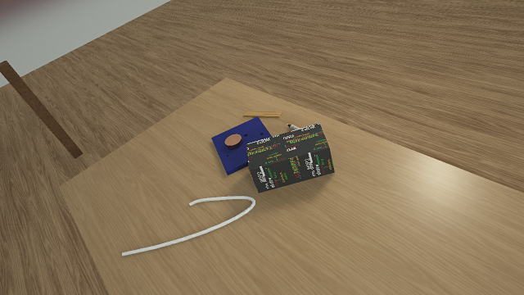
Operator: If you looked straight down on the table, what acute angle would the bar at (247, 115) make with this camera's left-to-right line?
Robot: 24 deg
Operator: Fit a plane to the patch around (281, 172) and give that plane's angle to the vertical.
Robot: 0 deg
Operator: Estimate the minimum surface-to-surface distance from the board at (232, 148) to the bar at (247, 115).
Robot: 0.8cm
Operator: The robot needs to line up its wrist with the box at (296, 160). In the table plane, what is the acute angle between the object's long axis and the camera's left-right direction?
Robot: 6 deg
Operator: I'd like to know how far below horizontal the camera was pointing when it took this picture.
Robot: 38 deg
